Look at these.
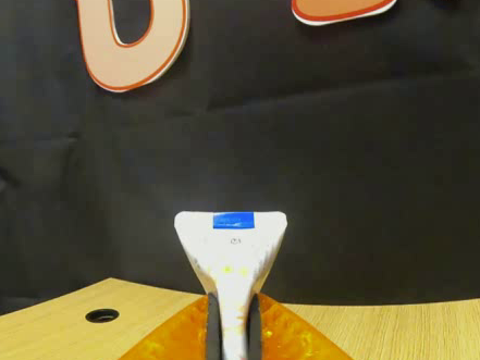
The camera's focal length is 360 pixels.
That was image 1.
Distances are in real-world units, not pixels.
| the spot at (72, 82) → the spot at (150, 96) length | 212 millimetres |
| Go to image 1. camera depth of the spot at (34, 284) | 630 millimetres |
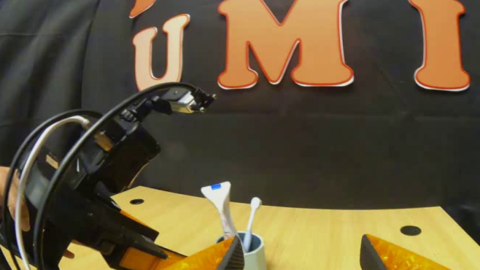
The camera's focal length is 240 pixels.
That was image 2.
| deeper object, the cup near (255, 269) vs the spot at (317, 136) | the spot at (317, 136) |
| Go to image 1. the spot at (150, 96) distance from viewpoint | 475 millimetres |
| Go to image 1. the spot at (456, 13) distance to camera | 252 millimetres |
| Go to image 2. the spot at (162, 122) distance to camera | 776 millimetres |
